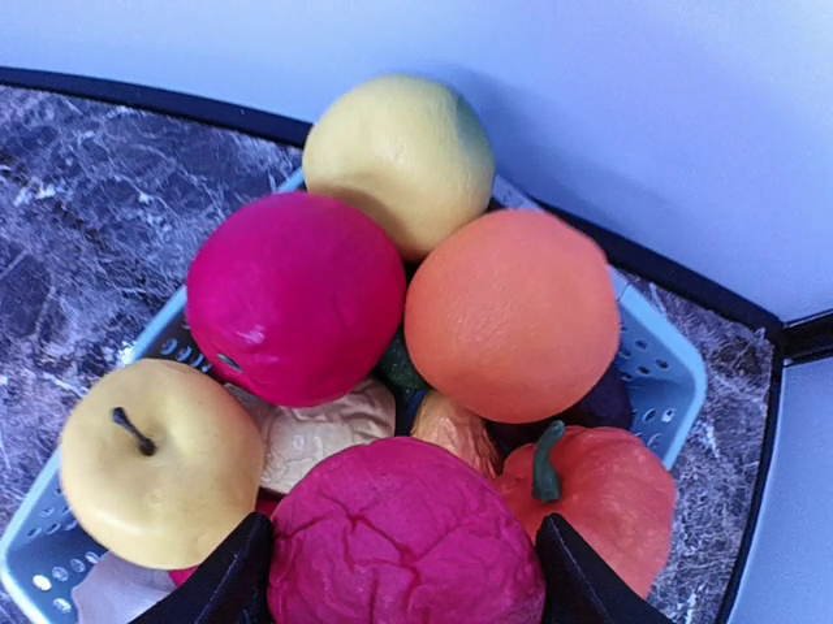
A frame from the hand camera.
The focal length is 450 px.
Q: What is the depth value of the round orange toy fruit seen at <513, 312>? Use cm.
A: ~12.2 centimeters
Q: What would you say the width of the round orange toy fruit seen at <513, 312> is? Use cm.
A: ~6.7 centimeters
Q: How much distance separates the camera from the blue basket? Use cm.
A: ~14.9 centimeters
